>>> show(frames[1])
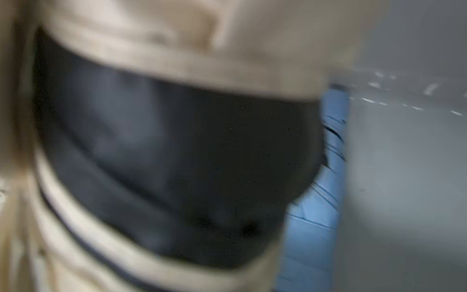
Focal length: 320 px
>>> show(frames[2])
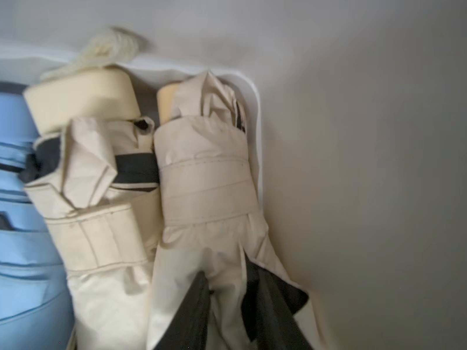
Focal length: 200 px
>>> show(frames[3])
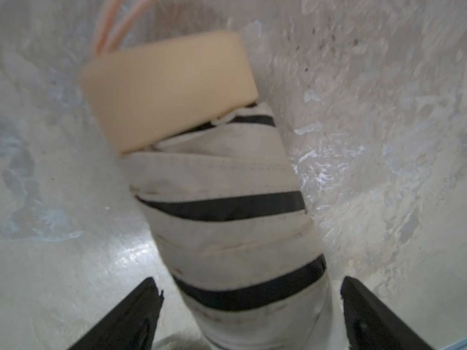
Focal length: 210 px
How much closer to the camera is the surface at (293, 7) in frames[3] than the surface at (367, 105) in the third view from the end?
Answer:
24.0 centimetres.
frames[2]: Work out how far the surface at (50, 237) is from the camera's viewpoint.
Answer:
~10.6 centimetres.
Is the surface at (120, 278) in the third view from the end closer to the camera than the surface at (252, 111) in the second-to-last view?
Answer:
Yes.
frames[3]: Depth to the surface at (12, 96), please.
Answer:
~9.1 centimetres.
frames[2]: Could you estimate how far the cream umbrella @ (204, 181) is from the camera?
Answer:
~10.1 centimetres.
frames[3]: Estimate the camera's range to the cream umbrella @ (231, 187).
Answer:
~6.7 centimetres.
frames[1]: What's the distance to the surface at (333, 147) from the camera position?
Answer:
~29.1 centimetres.
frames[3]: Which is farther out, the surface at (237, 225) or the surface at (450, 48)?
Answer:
The surface at (450, 48).
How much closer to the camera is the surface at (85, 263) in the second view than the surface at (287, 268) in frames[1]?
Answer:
17.6 centimetres.
